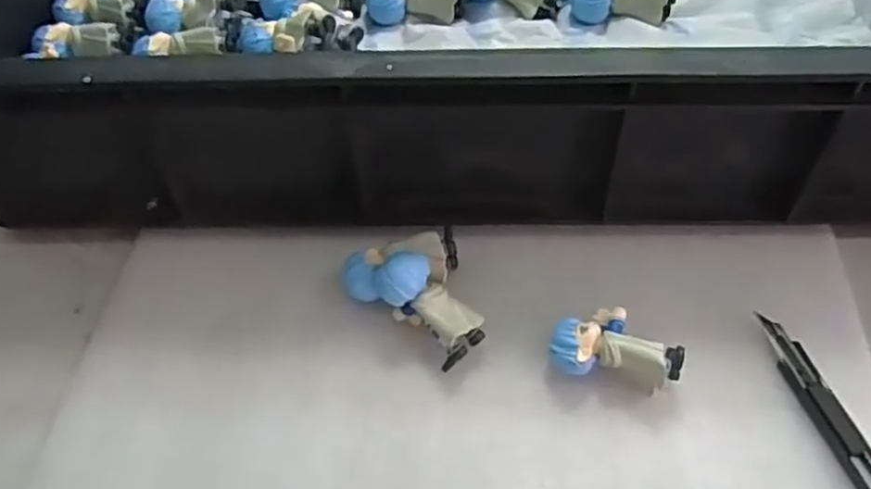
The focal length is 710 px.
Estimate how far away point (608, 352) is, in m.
0.334
